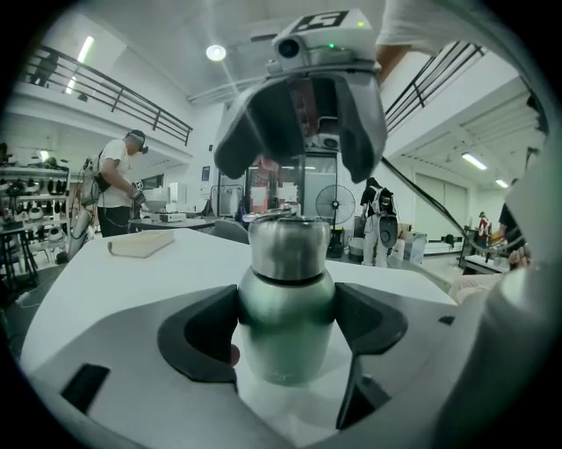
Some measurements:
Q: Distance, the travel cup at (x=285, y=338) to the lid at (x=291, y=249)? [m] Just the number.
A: 0.06
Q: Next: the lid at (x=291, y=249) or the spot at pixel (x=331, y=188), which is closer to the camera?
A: lid at (x=291, y=249)
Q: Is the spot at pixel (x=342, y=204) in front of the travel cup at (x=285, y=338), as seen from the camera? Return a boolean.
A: False
